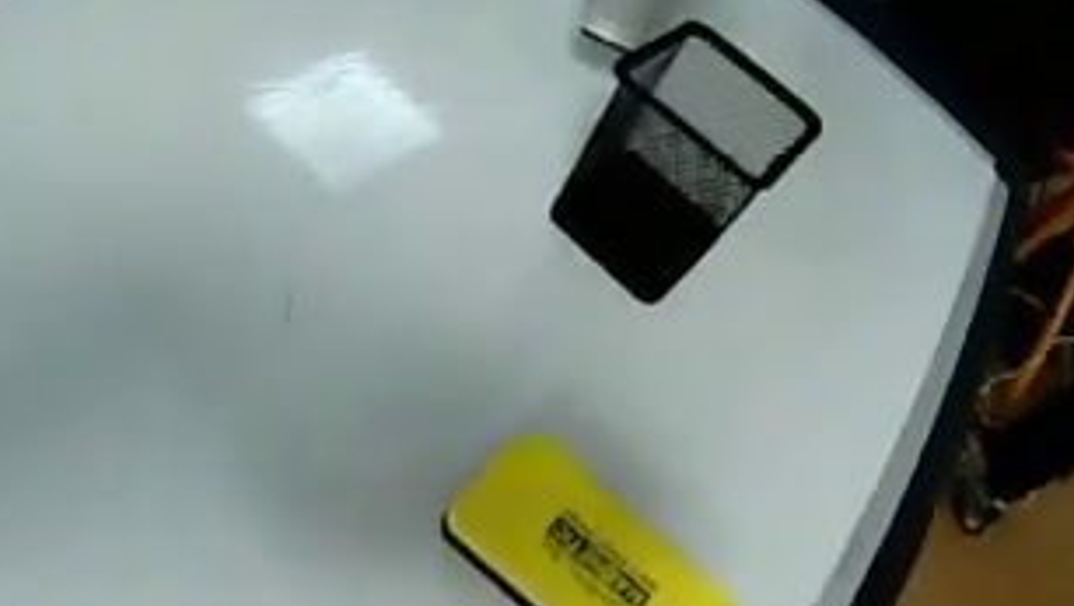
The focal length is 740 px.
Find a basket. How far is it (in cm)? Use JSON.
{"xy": [676, 183], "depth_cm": 29.4}
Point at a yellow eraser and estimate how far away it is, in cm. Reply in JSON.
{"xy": [582, 565], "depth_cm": 25.1}
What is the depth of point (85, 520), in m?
0.234
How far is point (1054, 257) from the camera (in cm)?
153.9
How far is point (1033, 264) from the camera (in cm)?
157.8
